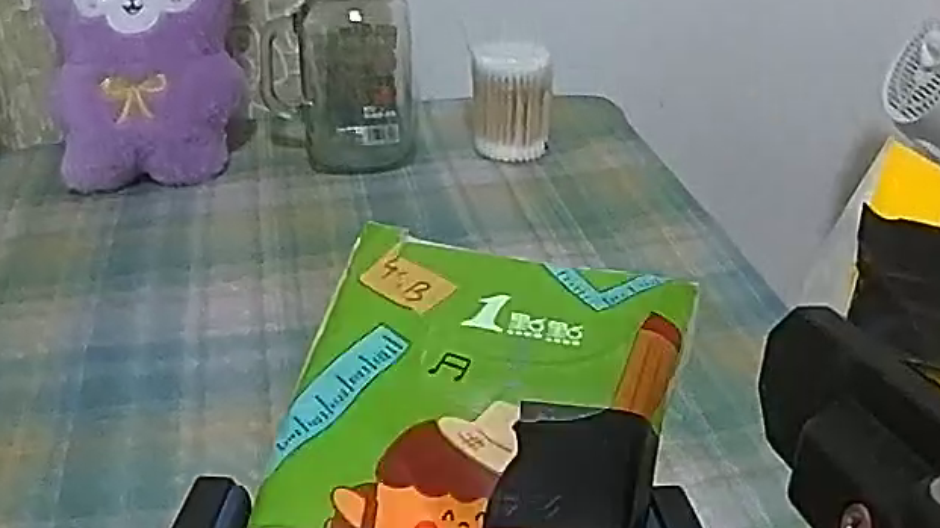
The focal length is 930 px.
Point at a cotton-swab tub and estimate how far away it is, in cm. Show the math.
Position in the image: (513, 100)
Edge pixels: (510, 41), (510, 162)
Size in pixels = 162 - 41 = 121 px
Actual size: about 8.3 cm
Depth = focal length * actual size / size in pixels = 930 * 8.3 / 121 = 63.8 cm
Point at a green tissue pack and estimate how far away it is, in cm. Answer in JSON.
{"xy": [466, 521], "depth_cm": 10.6}
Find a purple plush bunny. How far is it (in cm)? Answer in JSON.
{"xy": [143, 37], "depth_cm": 58.1}
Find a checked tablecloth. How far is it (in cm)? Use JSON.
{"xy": [120, 354], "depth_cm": 45.5}
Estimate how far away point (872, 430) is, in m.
0.088
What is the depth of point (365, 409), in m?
0.117
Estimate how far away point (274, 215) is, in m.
0.579
